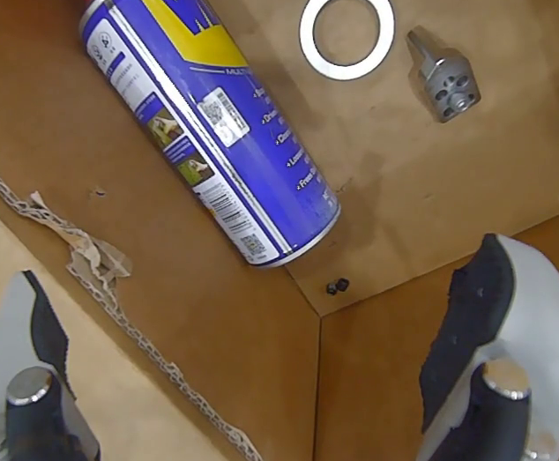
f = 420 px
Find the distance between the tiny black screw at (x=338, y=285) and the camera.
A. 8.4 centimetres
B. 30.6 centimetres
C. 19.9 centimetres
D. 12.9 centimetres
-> B
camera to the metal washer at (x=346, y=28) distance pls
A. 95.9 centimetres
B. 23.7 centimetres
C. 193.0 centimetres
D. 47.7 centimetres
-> B
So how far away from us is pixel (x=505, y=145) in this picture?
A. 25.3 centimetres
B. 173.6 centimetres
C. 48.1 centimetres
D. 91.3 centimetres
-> A
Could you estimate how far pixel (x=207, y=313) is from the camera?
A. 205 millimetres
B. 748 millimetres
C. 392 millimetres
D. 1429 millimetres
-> A
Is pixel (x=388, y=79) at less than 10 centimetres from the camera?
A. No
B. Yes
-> A
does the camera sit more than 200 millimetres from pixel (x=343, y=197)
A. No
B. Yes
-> B
